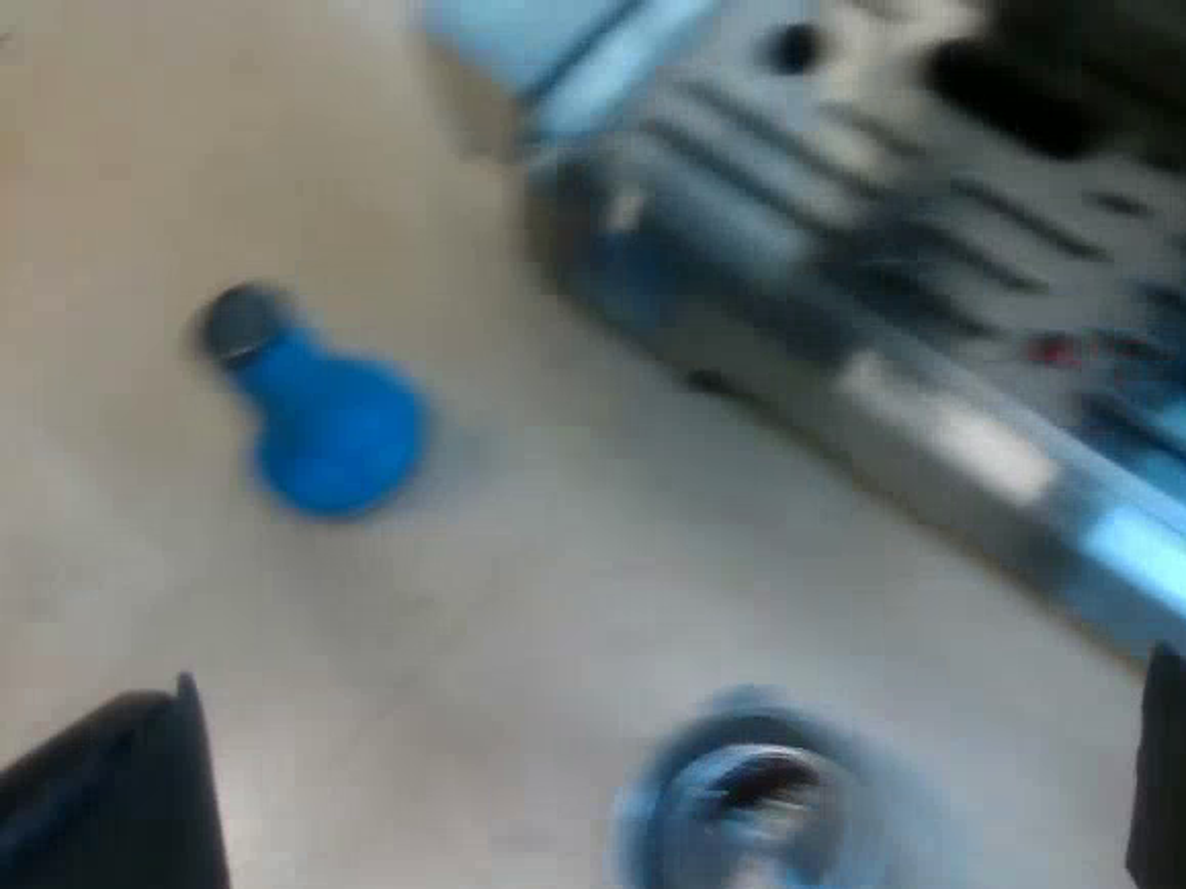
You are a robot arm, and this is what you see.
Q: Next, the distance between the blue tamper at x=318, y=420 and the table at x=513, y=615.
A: 7.6 centimetres
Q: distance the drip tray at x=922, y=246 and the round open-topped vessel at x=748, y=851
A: 15.3 centimetres
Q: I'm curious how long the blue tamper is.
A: 7.1 centimetres
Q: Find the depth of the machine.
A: 29.4 centimetres
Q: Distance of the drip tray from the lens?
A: 31.0 centimetres
